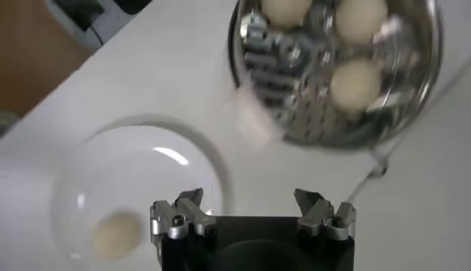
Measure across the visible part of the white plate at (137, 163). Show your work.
True size ≈ 30.8 cm
Edge pixels: (64, 255), (190, 142)
Size in the image = √((190 − 64)² + (255 − 142)²) = 169 px
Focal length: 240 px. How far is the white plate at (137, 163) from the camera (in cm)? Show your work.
Depth = focal length × true size / size in the image = 240 × 30.8 / 169 = 43.7 cm
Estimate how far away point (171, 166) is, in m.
0.48
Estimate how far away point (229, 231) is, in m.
0.15
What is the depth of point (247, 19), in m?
0.35
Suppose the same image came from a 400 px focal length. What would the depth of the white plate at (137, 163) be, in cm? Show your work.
Depth = focal length × true size / size in the image = 400 × 30.8 / 169 = 72.9 cm
